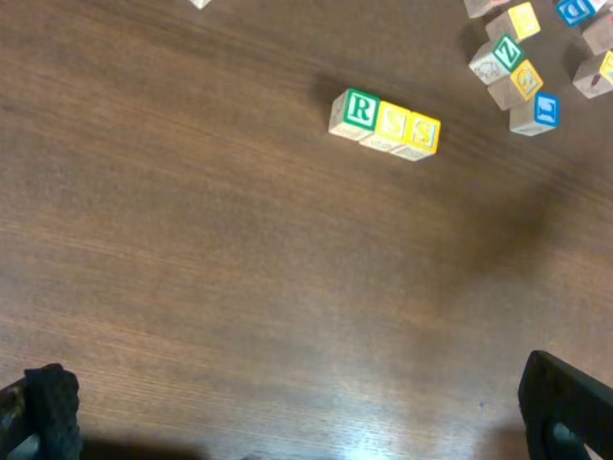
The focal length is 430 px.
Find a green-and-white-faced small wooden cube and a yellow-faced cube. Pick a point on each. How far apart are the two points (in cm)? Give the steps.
Green-and-white-faced small wooden cube: pixel (353, 122), depth ≈ 34.7 cm
Yellow-faced cube: pixel (394, 116), depth ≈ 35.8 cm
Gap in the image plane ≈ 3.7 cm
Depth gap = 35.8 − 34.7 = 1.1 cm
Distance = √(gap in the image plane² + depth gap²) = √(3.7² + 1.1²) = 3.9 cm
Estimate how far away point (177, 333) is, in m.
0.33
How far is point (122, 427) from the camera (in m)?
0.31
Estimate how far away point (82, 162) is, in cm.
31.1
